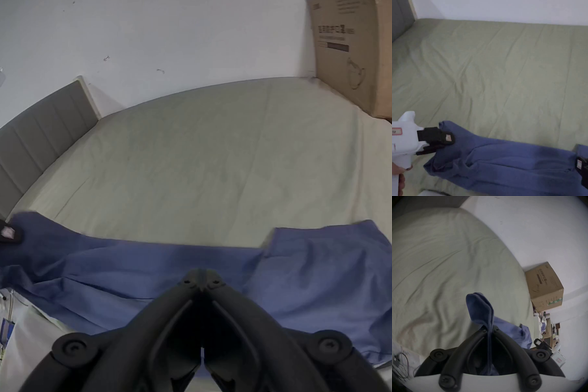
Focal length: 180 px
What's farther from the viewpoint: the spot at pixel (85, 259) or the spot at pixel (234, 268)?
spot at pixel (85, 259)
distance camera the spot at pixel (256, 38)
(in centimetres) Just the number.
73.0
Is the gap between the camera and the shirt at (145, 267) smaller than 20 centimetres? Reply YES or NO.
NO
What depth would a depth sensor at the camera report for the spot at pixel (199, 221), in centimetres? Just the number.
29.0
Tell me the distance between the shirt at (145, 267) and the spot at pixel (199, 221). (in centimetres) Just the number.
11.0
